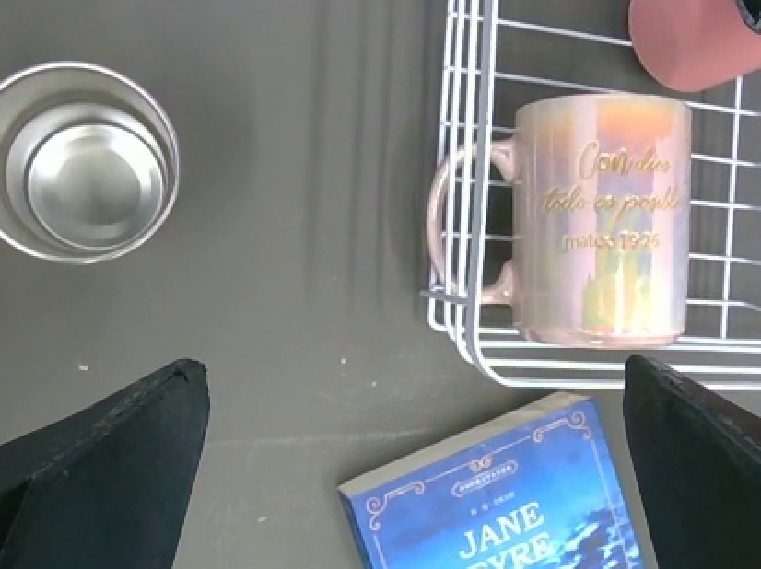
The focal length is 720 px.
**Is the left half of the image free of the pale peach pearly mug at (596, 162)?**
yes

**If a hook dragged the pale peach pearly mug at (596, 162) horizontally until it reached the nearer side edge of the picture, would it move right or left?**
right

